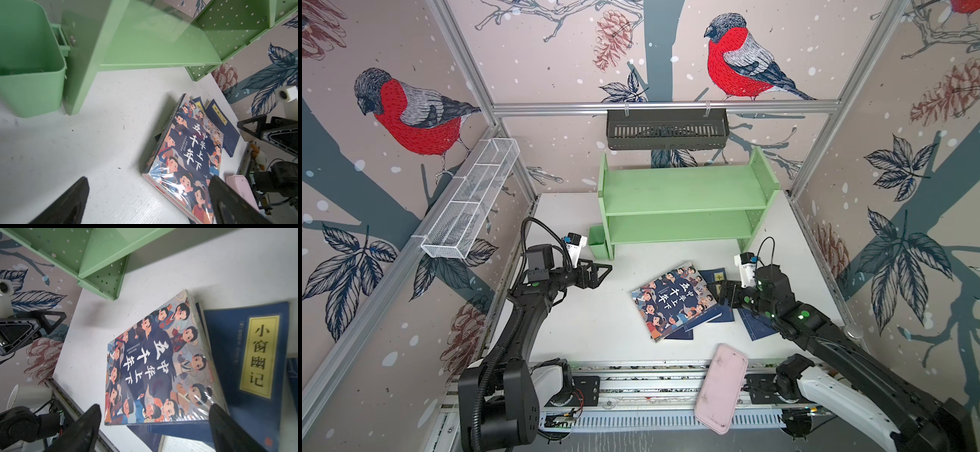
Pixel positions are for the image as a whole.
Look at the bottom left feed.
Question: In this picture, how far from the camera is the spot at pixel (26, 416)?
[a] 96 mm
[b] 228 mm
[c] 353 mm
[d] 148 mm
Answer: [c] 353 mm

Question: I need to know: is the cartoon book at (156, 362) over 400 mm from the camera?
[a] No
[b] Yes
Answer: [a] No

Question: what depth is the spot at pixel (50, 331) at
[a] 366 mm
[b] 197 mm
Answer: [a] 366 mm

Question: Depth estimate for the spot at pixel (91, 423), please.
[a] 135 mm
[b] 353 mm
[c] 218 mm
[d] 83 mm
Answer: [d] 83 mm

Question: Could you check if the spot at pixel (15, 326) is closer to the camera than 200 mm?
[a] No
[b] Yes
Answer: [a] No

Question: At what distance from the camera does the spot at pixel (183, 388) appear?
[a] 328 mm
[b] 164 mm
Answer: [b] 164 mm

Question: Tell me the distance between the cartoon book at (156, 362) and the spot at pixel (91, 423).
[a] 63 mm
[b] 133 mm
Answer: [b] 133 mm

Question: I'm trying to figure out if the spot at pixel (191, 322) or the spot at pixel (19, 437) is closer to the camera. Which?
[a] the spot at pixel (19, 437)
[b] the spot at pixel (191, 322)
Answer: [b] the spot at pixel (191, 322)

